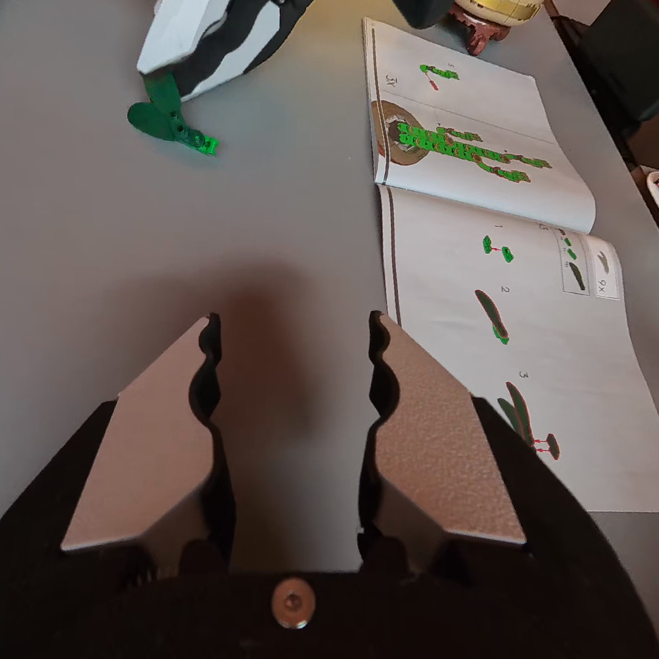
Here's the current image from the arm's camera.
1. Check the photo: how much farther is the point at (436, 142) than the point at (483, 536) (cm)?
about 21.5 centimeters
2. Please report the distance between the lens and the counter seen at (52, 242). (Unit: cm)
about 15.7 centimeters
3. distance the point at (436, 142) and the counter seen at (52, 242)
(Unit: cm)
about 25.1 centimeters
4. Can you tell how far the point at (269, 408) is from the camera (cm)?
about 15.8 centimeters
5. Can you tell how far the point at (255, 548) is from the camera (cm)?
about 13.3 centimeters
